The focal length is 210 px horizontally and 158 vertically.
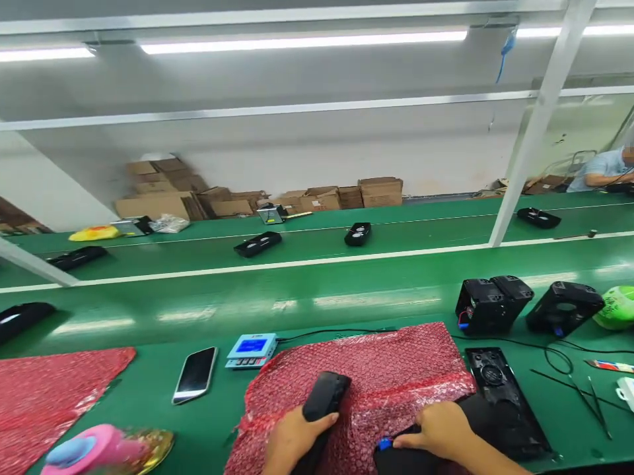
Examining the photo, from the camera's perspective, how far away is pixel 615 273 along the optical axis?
1.894ft

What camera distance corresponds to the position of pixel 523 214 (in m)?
0.972

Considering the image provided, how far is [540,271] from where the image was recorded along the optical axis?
0.872 m

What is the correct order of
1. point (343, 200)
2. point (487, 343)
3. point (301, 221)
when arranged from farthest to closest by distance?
point (343, 200)
point (301, 221)
point (487, 343)

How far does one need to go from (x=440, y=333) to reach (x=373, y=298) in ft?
0.946

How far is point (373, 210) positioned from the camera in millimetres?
1739

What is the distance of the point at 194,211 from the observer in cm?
436.5

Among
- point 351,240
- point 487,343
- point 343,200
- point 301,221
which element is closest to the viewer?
point 487,343

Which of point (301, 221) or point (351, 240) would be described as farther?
point (301, 221)

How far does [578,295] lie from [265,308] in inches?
38.78

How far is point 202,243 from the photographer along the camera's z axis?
1.638 metres

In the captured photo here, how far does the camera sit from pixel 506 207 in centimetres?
67.0

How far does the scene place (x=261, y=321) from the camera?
2.802ft

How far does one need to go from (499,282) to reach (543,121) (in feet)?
2.141

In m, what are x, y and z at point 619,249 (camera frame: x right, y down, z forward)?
(1.562, 0.085, 0.642)

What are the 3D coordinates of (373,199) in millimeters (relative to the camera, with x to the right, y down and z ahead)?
(850, -798, 3161)

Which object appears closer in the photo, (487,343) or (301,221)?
(487,343)

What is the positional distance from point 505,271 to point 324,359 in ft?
3.585

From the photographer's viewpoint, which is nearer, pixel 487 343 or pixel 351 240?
pixel 487 343

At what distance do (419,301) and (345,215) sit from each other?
1138 mm

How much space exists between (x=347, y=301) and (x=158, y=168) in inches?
190.66

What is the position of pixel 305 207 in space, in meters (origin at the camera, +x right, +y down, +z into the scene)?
(-0.156, -0.660, 3.700)

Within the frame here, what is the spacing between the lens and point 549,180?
8.859ft
